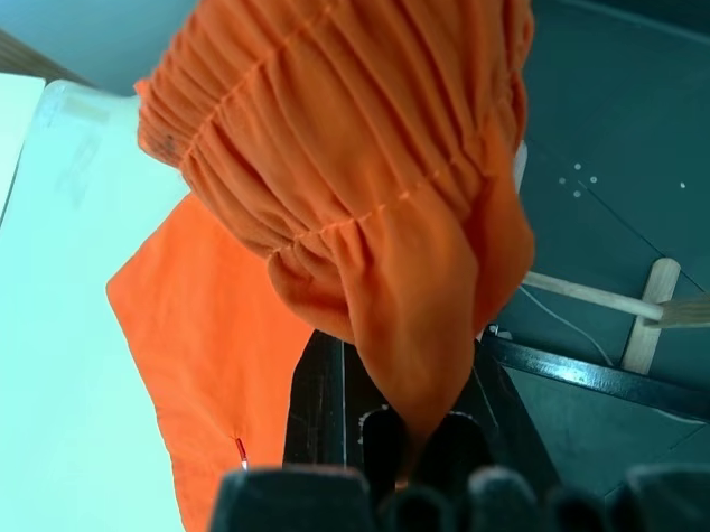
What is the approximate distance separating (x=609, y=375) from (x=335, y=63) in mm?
913

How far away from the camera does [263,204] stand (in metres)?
0.077

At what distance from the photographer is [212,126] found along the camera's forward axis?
0.077 metres

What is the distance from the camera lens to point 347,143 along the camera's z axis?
0.063m

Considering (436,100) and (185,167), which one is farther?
(185,167)

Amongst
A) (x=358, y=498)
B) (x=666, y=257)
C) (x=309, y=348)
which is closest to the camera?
(x=358, y=498)

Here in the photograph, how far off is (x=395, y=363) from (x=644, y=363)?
2.869 ft

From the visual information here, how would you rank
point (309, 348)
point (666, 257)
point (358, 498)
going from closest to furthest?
point (358, 498) < point (309, 348) < point (666, 257)

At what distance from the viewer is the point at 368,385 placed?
0.200 ft

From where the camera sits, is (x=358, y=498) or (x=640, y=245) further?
(x=640, y=245)

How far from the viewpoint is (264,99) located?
67 millimetres

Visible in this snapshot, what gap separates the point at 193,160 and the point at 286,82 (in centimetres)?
3.1

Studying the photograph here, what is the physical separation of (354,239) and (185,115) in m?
0.044

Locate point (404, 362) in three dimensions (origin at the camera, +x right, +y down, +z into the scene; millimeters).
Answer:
(7, 13, 62)

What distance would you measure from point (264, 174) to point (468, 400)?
0.046 m

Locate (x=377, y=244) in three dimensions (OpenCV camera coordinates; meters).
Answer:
(0.003, -0.003, 0.062)

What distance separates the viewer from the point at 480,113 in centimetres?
6.5

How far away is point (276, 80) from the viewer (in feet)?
0.213

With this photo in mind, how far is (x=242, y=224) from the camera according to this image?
8.5cm

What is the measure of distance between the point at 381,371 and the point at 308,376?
11 mm

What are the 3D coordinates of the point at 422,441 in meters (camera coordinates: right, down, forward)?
(0.009, 0.024, 0.061)

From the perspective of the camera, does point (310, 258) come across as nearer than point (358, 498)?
No

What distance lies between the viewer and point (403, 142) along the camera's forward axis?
0.062 metres
